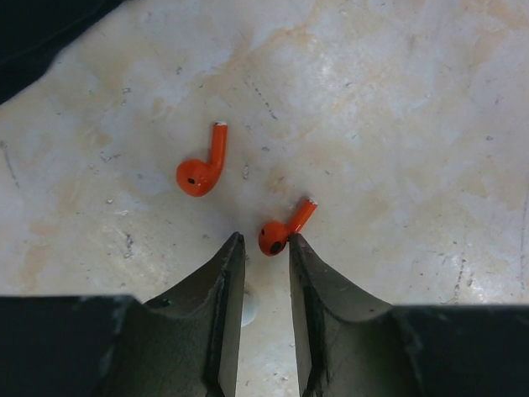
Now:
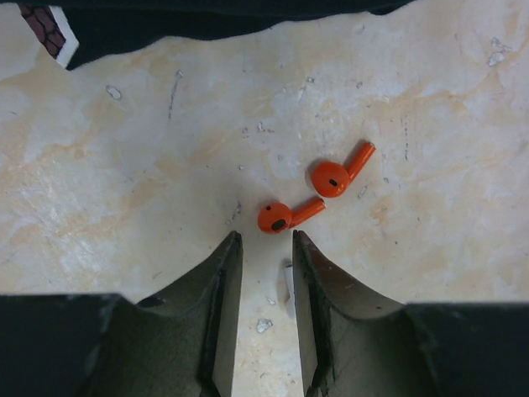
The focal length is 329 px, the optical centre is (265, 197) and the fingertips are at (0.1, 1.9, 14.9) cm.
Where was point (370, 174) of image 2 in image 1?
[244, 151]
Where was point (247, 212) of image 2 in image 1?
[139, 239]
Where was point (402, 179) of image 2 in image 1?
[283, 140]
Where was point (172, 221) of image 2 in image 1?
[76, 273]
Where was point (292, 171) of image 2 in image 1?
[159, 183]
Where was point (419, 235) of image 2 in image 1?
[338, 188]
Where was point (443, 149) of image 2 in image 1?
[313, 89]
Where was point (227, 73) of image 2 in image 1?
[44, 123]
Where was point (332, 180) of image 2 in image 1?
[190, 179]
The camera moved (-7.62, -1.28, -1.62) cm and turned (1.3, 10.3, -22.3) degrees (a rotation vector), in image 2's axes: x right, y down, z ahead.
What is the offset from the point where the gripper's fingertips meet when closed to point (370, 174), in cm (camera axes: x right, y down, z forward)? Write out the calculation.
Same point in image 1: (244, 151)
Lens distortion: small
Corrected for the turn = (244, 151) rotated by (-1.3, -10.3, 22.3) degrees = (203, 141)
Disparity in x = 203 − 370 = -167 px
Pixels from centre = 203 − 265 = -62 px
Depth = (focal length × move right − pixels from centre × move ahead) / disparity = (329 × (-7.62) − (-62) × (-1.62)) / (-167) = (-2506.98 − 100.44) / (-167) = -2607.42 / (-167) = 15.6 cm
Right of the camera = (x − centre x) × depth / focal length = (370 − 265) × 15.6 / 329 = 5.0 cm
Down from the camera = (y − centre y) × depth / focal length = (174 − 197) × 15.6 / 329 = -1.1 cm
Offset = (right, down, depth) − fingertips = (5.0, -1.1, 15.6) − (0.1, 1.9, 14.9) = (4.9, -3.0, 0.7) cm
Is that point where the fingertips would close? no
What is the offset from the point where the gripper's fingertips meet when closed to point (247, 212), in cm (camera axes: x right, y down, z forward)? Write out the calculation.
Same point in image 1: (139, 239)
Lens distortion: small
Corrected for the turn = (139, 239) rotated by (-1.3, -10.3, 22.3) degrees = (58, 183)
Disparity in x = 58 − 247 = -189 px
Pixels from centre = 58 − 265 = -207 px
Depth = (focal length × move right − pixels from centre × move ahead) / disparity = (329 × (-7.62) − (-207) × (-1.62)) / (-189) = (-2506.98 − 335.34) / (-189) = -2842.32 / (-189) = 15.0 cm
Right of the camera = (x − centre x) × depth / focal length = (247 − 265) × 15.0 / 329 = -0.8 cm
Down from the camera = (y − centre y) × depth / focal length = (212 − 197) × 15.0 / 329 = 0.7 cm
Offset = (right, down, depth) − fingertips = (-0.8, 0.7, 15.0) − (0.1, 1.9, 14.9) = (-0.9, -1.2, 0.1) cm
Is that point where the fingertips would close? maybe
